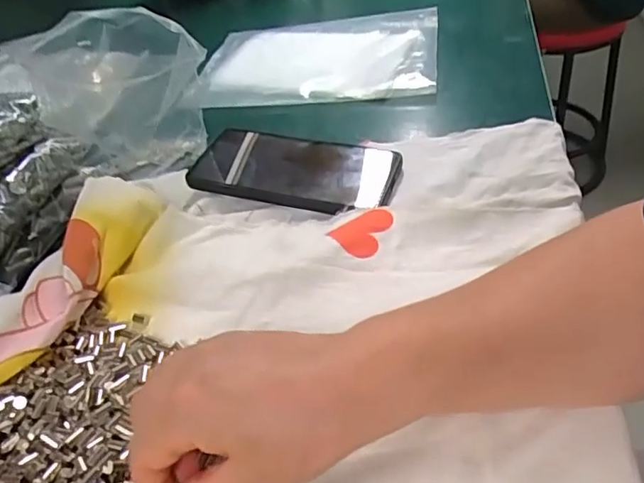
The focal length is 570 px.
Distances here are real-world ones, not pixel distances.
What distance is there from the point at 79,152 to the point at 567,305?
1.262 ft

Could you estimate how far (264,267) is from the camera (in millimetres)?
374

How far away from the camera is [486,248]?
0.38 meters

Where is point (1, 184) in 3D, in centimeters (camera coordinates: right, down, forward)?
(-22.9, -4.1, 40.5)

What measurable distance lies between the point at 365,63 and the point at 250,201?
9.64 inches

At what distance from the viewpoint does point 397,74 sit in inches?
21.70

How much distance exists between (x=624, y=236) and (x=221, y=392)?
205 mm

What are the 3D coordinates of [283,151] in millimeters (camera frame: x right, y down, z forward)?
(-32, -74, 467)

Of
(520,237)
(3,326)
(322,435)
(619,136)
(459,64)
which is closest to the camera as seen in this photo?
(322,435)

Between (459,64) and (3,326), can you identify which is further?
(459,64)

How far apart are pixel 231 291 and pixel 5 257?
0.17m

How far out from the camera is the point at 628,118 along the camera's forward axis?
5.172ft

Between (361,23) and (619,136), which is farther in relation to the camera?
(619,136)

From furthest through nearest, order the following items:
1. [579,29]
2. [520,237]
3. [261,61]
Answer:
[579,29] → [261,61] → [520,237]

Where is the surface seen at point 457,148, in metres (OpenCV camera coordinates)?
(0.111, -0.076, 0.464)

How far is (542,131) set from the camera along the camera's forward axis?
0.46 metres

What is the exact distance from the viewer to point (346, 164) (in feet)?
1.46

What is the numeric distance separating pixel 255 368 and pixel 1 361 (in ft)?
0.56

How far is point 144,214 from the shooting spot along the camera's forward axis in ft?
1.37

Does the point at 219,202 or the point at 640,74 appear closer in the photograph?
the point at 219,202

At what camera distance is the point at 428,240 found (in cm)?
38.2

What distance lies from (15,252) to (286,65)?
347 mm

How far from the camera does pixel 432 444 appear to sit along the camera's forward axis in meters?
0.27
